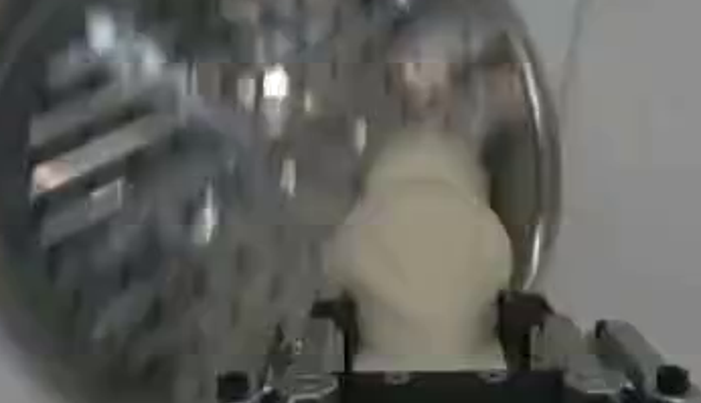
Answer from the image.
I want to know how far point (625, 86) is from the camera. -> 575 millimeters from the camera.
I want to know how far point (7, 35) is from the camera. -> 305 millimeters from the camera.
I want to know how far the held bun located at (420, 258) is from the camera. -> 205 millimeters from the camera.
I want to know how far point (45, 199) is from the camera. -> 331 millimeters from the camera.
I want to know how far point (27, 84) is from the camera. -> 329 millimeters from the camera.
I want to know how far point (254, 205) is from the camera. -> 369 millimeters from the camera.
